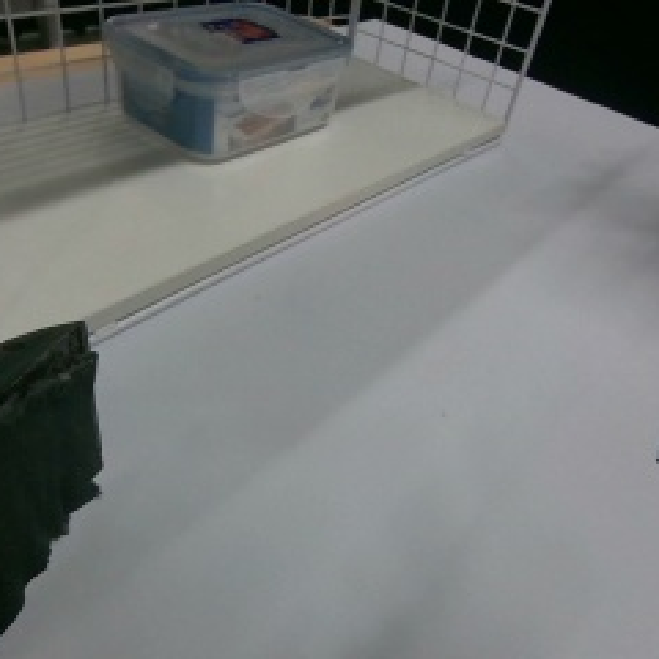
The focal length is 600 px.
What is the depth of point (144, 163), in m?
0.310
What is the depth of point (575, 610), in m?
0.180
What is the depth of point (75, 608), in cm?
15.9
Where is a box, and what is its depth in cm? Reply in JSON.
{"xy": [229, 67], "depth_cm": 29.5}
